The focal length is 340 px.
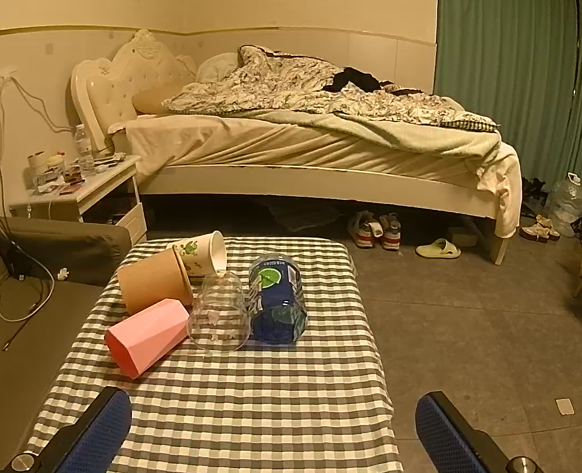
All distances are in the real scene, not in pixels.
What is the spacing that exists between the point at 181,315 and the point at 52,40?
156.5cm

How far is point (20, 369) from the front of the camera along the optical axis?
54.2cm

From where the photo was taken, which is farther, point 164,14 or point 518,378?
point 164,14

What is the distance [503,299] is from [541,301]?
24.9 cm

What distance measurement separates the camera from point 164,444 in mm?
272

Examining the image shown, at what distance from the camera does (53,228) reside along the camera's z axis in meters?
0.829

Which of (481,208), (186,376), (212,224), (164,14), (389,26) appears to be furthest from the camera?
(389,26)

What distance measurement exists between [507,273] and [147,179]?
6.033 ft

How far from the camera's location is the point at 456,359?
100.7 cm

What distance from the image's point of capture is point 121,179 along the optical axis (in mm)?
1295

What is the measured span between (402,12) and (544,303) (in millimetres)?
2417

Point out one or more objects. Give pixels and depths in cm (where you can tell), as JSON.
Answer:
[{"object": "checkered table", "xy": [232, 447], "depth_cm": 27.8}, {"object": "clear glass cup", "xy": [221, 314]}, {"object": "bed", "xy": [309, 137], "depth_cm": 140.9}, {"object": "blue cup", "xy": [279, 300], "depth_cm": 38.5}, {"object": "pink faceted cup", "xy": [146, 336], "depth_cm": 33.5}, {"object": "brown paper cup", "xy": [155, 284], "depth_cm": 40.3}]

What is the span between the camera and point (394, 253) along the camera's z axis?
1593 millimetres

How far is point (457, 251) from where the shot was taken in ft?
5.218

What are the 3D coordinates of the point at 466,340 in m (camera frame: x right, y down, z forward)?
(0.648, 0.354, 1.088)

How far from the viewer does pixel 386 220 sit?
162.8cm

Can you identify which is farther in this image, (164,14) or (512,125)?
(512,125)

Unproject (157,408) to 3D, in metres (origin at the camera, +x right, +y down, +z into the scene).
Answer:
(-0.142, 0.179, 0.309)
